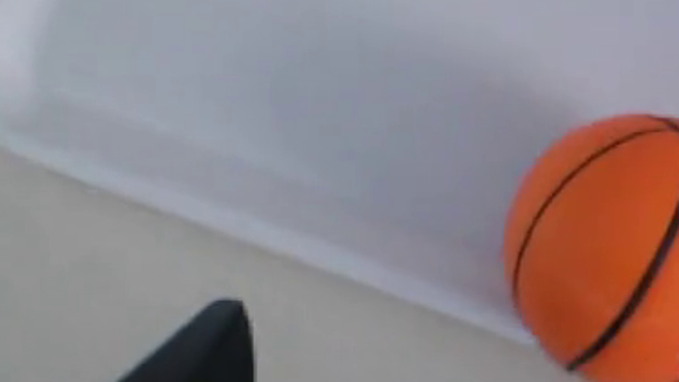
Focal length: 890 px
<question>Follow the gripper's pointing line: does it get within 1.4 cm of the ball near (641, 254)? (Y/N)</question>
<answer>N</answer>
